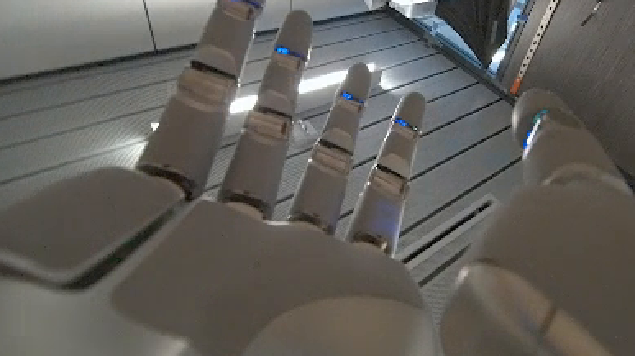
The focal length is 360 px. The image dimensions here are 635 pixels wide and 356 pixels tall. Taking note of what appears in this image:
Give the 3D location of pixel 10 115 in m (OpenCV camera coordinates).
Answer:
(-1.397, -0.283, 1.916)

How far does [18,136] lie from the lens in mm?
1835

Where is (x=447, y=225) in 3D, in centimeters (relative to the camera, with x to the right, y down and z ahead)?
(57.9, 19.2, 155.9)

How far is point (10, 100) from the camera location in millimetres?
1979

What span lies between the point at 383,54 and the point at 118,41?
5.177 feet

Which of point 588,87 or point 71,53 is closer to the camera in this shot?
point 588,87

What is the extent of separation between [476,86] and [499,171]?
734mm

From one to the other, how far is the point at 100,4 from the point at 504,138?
226.0 centimetres

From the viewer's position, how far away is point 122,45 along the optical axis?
7.197 ft

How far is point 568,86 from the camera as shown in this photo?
5.923 feet

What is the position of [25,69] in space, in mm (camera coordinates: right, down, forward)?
(-1464, -527, 2076)

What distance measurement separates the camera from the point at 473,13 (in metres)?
2.162

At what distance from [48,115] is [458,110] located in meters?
2.120

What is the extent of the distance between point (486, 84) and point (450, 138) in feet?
2.135

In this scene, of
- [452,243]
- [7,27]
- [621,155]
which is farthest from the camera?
[7,27]

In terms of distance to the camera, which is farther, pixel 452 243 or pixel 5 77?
pixel 5 77

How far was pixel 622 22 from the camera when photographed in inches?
58.71

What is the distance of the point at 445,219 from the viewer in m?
1.575

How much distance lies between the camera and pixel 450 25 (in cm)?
234.0

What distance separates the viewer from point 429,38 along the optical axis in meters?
2.581

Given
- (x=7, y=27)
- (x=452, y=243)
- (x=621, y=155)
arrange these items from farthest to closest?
(x=7, y=27) > (x=621, y=155) > (x=452, y=243)

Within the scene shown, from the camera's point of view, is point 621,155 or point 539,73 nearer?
point 621,155

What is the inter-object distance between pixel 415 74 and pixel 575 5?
96.8cm
